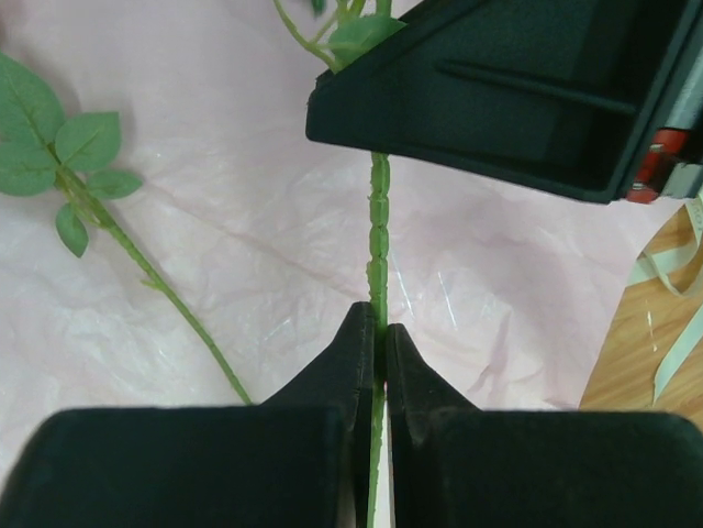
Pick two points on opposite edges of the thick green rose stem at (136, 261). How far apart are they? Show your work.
Actual size ≈ 18.6 cm
Endpoints: (59, 171), (245, 389)
Size in pixels = sqrt((245 - 59)^2 + (389 - 171)^2) = 287 px
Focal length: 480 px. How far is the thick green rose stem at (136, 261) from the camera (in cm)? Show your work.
Distance from the camera = focal length * actual size / size in pixels = 480 * 18.6 / 287 = 31.1 cm
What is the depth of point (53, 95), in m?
0.274
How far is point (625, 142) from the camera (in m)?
0.113
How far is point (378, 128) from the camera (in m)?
0.123
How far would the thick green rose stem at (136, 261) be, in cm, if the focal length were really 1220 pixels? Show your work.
Distance from the camera = focal length * actual size / size in pixels = 1220 * 18.6 / 287 = 79.1 cm
